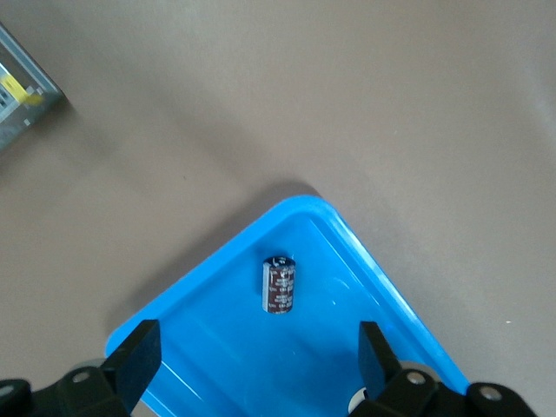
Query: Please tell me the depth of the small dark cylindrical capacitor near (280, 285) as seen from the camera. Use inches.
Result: The depth is 11.8 inches.
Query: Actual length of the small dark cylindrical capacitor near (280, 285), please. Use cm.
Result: Best guess, 5.2 centimetres.
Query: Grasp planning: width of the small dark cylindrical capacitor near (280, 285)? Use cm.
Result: 2.8 centimetres or so.
